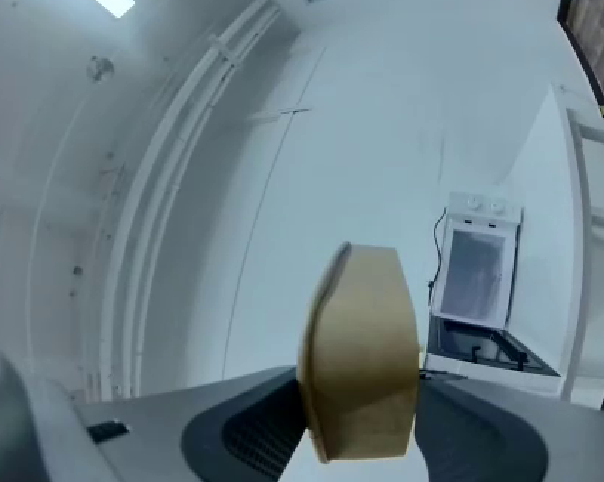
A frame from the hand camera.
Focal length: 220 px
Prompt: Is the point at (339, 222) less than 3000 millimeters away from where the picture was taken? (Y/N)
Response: Y.

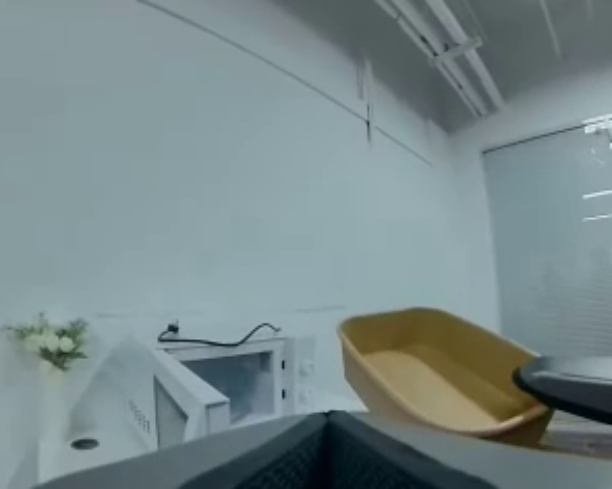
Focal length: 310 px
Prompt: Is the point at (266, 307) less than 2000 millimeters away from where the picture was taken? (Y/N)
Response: Y.

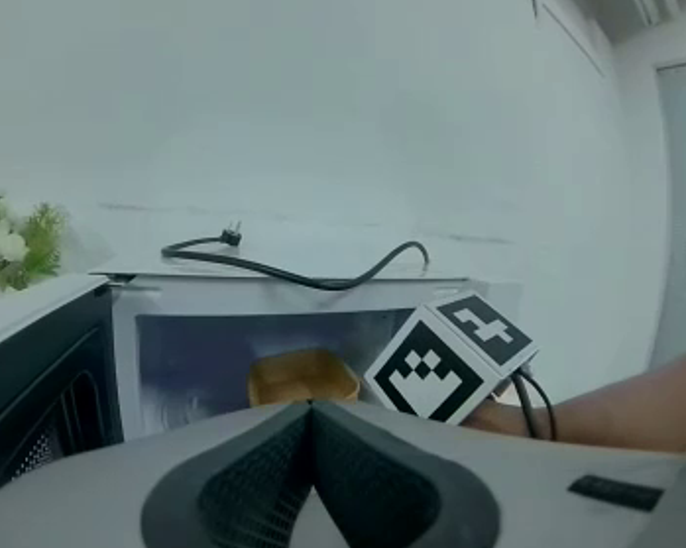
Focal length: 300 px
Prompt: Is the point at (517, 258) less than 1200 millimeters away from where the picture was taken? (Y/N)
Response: Y.

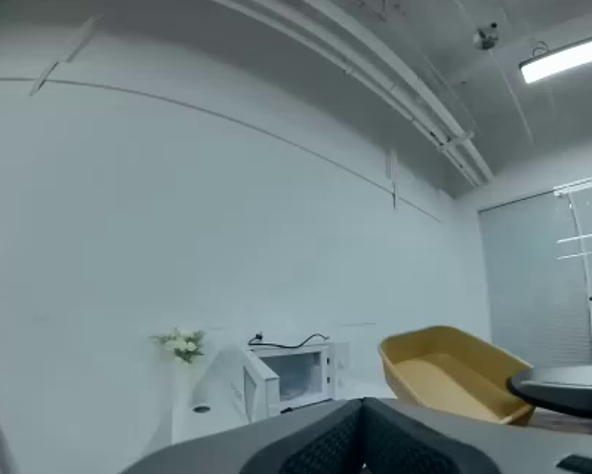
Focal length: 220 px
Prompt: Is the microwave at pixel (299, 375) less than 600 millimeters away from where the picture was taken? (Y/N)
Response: N.

